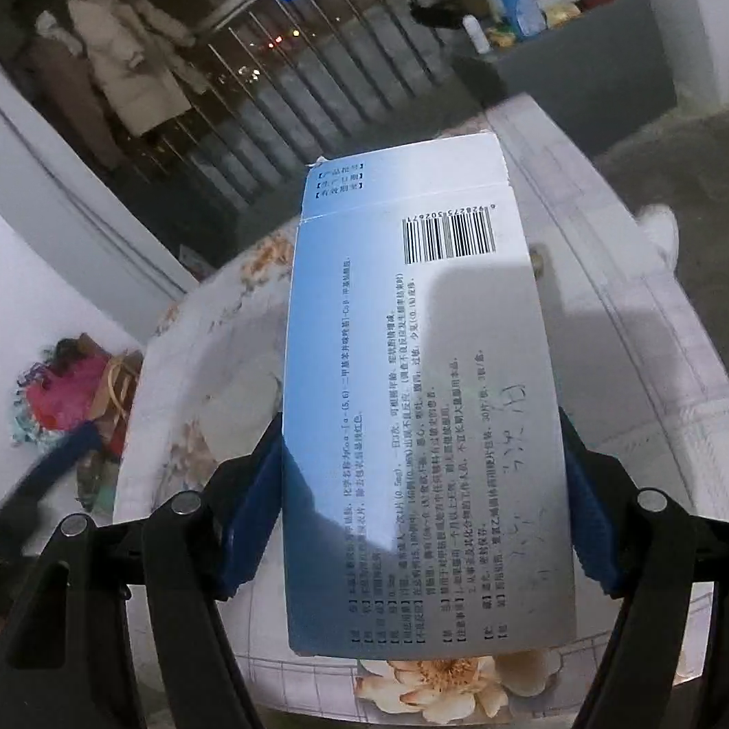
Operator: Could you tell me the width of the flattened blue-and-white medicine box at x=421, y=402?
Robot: About 7.3 centimetres, judging by the image.
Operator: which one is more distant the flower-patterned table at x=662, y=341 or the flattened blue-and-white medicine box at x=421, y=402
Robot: The flower-patterned table is more distant.
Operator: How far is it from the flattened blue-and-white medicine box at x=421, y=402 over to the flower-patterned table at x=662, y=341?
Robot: Approximately 18.3 centimetres.
